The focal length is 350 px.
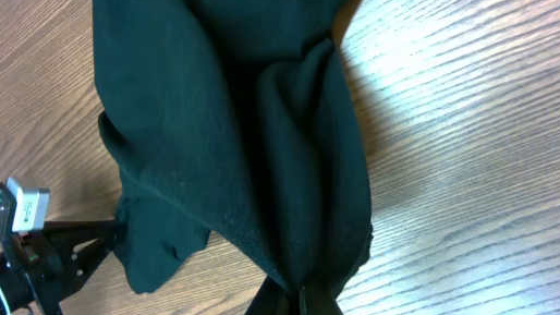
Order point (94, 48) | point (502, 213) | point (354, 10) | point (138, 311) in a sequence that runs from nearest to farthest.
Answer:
point (502, 213)
point (354, 10)
point (94, 48)
point (138, 311)

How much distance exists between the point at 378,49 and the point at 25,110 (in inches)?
17.70

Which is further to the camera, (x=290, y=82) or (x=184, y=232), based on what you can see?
(x=184, y=232)

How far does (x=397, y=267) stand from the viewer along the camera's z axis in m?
0.310

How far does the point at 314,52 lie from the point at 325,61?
0.47 inches

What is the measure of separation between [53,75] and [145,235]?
231 millimetres

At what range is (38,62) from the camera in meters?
0.449

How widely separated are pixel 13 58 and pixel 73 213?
0.216 metres

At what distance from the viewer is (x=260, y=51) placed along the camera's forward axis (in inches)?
12.58

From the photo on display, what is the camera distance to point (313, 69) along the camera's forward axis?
0.301 metres

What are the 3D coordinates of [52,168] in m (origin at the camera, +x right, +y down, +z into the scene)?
(-0.291, 0.014, 0.461)

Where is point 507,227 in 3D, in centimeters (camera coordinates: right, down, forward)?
(18.1, 5.6, 27.4)

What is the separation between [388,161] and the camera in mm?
302

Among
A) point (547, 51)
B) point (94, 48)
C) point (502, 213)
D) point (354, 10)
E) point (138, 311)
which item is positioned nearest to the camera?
point (547, 51)

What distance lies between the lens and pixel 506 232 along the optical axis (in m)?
0.274

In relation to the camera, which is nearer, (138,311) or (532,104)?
(532,104)

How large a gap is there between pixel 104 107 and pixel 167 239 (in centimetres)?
15.6

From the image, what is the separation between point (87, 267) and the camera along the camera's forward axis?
38.2 centimetres

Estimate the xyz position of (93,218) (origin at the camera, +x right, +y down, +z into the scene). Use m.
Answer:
(-0.231, 0.075, 0.444)

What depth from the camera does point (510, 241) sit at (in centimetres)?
27.4

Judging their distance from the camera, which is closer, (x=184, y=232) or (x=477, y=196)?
(x=477, y=196)

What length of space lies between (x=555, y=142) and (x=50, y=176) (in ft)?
1.787

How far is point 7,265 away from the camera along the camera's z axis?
32.9 centimetres
